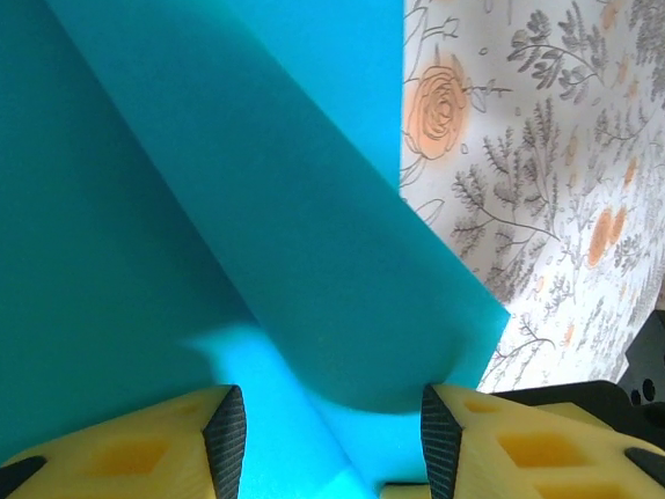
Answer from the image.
**Question:** Tell me the distance from the viewpoint to the point at (92, 265). Use millimetres. Digits only.
**Answer:** 70

**Question:** Can you tell if the table @ (552, 136) is more than 100 millimeters away from the camera?
**Answer:** Yes

**Question:** How far from the camera would you say the point at (333, 335) is? Use millimetres. Digits only.
**Answer:** 92

**Question:** Checking: how far is the point at (256, 460) from my camera right now? Use millimetres. Digits only.
**Answer:** 109

**Question:** distance camera the point at (212, 196)
Use millimetres. Digits only.
**Answer:** 75

**Question:** I wonder if the point at (560, 198) is further away from the camera than the point at (542, 393).
**Answer:** Yes

**Question:** How far from the camera would you say the point at (451, 470) is? Use millimetres. Digits only.
**Answer:** 75

